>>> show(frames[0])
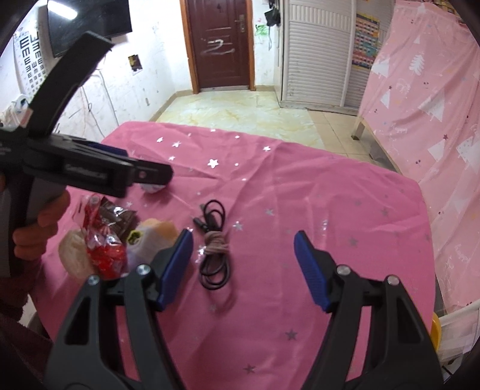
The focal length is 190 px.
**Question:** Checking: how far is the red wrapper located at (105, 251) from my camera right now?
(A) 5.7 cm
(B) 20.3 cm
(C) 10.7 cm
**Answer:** (C) 10.7 cm

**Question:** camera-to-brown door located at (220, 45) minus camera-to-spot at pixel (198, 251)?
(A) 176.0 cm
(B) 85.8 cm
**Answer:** (A) 176.0 cm

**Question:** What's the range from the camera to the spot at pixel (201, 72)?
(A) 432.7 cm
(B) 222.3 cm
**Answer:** (B) 222.3 cm

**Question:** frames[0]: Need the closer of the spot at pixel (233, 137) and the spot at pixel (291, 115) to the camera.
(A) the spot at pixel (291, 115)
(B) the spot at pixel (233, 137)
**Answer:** (B) the spot at pixel (233, 137)

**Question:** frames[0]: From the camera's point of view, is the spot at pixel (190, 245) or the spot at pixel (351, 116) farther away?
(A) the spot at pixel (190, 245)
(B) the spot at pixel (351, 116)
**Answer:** (B) the spot at pixel (351, 116)

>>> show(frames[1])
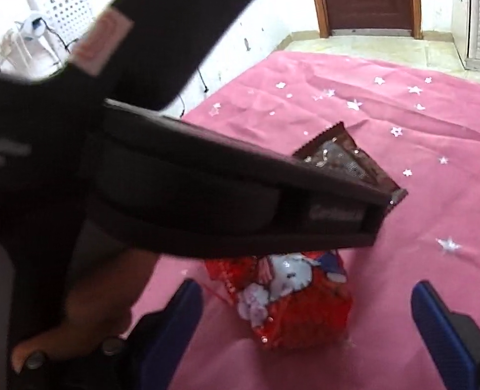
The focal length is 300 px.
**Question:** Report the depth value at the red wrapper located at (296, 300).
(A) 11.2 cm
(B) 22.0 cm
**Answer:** (A) 11.2 cm

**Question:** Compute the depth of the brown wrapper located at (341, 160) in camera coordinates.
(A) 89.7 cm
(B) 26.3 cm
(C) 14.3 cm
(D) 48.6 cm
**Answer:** (C) 14.3 cm

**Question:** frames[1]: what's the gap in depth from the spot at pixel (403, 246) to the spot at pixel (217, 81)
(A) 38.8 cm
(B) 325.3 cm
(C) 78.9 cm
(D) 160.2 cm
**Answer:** (D) 160.2 cm

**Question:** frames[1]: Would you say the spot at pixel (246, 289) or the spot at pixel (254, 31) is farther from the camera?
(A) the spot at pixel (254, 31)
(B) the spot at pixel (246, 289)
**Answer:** (A) the spot at pixel (254, 31)

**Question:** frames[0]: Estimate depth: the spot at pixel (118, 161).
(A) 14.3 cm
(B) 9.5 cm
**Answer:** (B) 9.5 cm

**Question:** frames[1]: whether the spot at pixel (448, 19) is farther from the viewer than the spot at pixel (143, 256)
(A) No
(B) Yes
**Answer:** (B) Yes

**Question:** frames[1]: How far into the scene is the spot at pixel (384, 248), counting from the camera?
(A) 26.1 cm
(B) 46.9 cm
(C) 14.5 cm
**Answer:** (C) 14.5 cm

